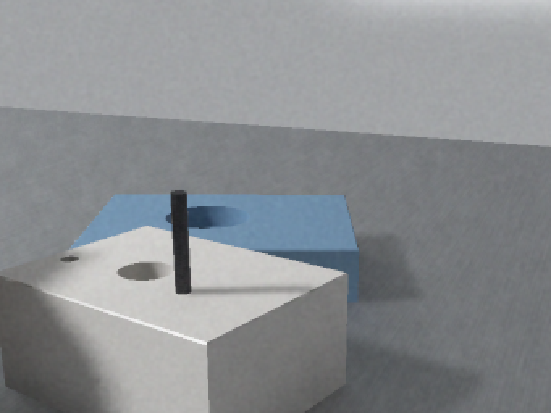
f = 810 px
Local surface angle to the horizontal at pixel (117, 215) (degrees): 0
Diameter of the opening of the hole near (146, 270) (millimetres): 17
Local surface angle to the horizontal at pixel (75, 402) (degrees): 90
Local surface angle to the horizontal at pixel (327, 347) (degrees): 90
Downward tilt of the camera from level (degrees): 15
